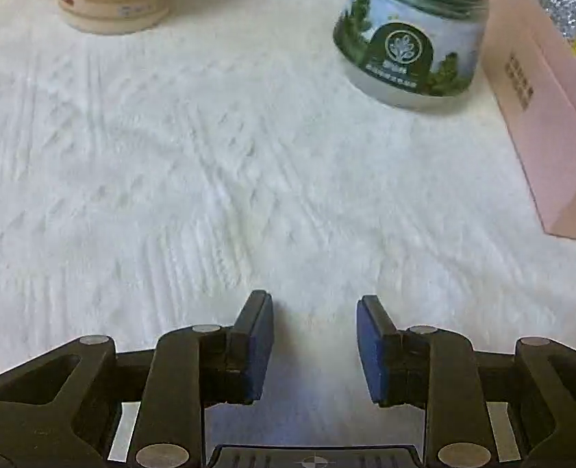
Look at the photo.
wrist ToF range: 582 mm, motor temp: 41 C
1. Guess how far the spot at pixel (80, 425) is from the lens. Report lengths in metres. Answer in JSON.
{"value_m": 0.071}
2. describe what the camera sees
A black two-fingered gripper is over a wrinkled white cloth, with a jar with a green leafy design at the top, part of a tan round object at the top left and a pink box-like object on the right.
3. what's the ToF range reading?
582 mm
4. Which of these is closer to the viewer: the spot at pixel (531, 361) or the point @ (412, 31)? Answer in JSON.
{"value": "spot at pixel (531, 361)"}
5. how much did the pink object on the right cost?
Can't tell its price from a photo.
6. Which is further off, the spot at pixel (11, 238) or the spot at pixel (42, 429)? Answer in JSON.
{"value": "spot at pixel (11, 238)"}
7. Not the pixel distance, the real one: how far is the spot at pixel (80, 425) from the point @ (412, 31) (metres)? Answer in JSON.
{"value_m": 0.233}
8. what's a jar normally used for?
Storing things, often food
